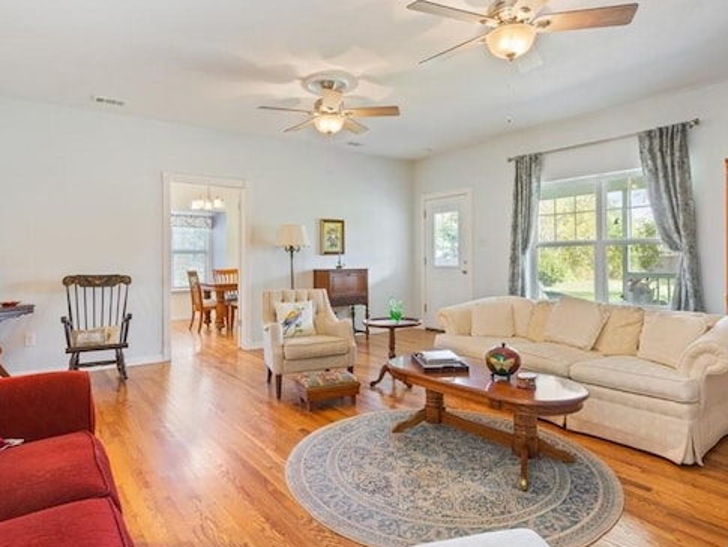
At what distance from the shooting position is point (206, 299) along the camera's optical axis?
7729 millimetres

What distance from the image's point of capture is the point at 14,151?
14.8 feet

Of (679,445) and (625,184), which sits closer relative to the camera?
(679,445)

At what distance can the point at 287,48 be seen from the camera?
11.1ft

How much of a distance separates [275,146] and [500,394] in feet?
15.4

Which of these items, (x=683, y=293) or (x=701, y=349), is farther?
(x=683, y=293)

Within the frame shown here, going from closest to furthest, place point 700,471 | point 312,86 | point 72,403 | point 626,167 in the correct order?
1. point 72,403
2. point 700,471
3. point 312,86
4. point 626,167

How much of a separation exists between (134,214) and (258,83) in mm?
2184

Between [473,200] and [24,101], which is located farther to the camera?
[473,200]

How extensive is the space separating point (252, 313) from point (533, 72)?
421 cm

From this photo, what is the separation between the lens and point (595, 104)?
15.5 ft

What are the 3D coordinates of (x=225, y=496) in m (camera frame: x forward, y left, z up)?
(2.33, 0.68, -1.10)

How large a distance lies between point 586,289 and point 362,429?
136 inches

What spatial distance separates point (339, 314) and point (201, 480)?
428cm

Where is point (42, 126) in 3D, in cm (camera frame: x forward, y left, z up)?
(463, 321, 147)

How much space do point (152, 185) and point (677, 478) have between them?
5331mm

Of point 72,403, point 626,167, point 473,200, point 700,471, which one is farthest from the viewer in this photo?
point 473,200

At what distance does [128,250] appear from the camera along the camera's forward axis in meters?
5.09

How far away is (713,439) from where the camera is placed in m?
2.78

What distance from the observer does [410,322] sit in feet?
15.0

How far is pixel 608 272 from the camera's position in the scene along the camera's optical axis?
5085 millimetres

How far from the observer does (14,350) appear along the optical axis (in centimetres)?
457

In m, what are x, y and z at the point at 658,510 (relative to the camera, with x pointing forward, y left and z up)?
(2.15, -1.37, -1.10)
